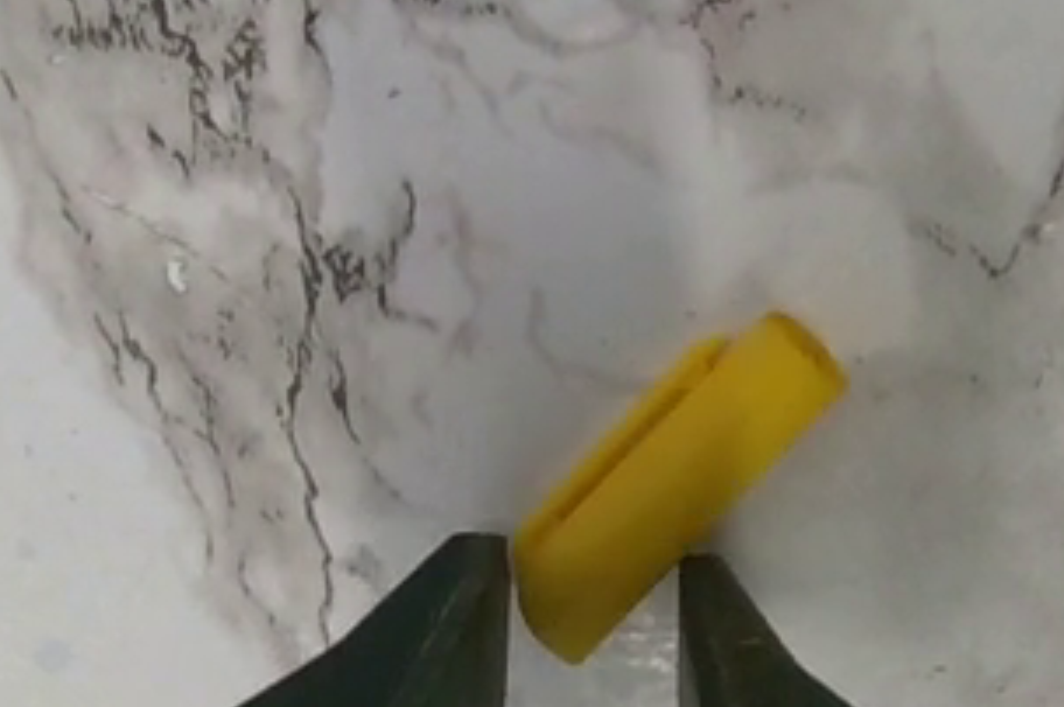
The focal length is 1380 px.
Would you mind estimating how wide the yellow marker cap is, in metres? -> About 0.014 metres.
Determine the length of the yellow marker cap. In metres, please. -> About 0.043 metres.
